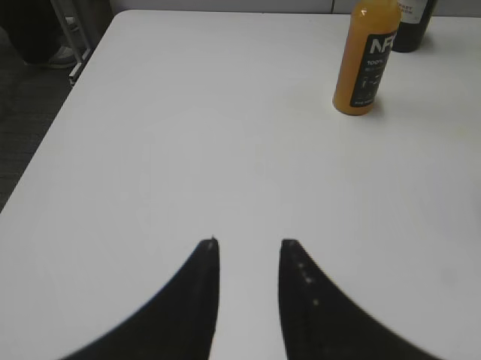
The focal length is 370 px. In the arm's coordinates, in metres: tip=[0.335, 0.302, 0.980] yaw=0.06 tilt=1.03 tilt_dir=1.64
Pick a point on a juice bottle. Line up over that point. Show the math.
Juice bottle: pixel (367, 59)
Spot straight below the gripper: below the picture
Error right in the picture ≈ 0.141 m
Error up in the picture ≈ 0.329 m
Picture right, in the arm's axes = (cos(yaw), sin(yaw)) = (cos(0.06), sin(0.06)) = (0.998, 0.060)
Picture up, in the arm's axes = (-sin(yaw), cos(yaw)) = (-0.060, 0.998)
Move = error right × picture right + error up × picture up = 0.141 × (0.998, 0.060) + 0.329 × (-0.060, 0.998) = (0.121, 0.337) m
New position = tip + move = (0.335, 0.302) + (0.121, 0.337) = (0.456, 0.639) m
Length of the move = √(0.121² + 0.337²) = 0.358 m
Already lined up (within 0.02 m)? 0.358 ≥ 0.02, so no
